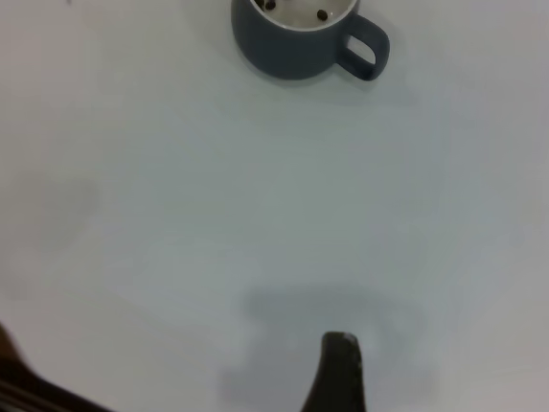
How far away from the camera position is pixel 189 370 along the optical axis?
433 millimetres

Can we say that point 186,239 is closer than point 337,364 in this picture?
No

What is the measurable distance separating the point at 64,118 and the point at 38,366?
186 mm

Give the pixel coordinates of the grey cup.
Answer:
[296,28]

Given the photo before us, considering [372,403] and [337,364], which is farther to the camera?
[372,403]

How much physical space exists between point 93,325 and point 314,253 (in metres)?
0.173

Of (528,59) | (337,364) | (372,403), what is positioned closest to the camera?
(337,364)

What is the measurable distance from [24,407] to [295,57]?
1.029 feet

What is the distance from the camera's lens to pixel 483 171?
47.5 cm

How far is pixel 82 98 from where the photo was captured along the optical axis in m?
0.457

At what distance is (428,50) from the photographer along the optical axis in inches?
19.18

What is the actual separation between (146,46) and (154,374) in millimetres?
254

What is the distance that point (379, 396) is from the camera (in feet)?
1.453

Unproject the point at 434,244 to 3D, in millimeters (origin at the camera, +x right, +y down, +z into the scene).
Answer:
(127, 31, 463)

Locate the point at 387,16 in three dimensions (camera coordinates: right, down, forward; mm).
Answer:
(94, -157, 489)

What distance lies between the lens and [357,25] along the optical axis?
0.422m

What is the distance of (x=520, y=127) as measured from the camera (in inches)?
19.04

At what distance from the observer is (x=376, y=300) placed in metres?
0.453
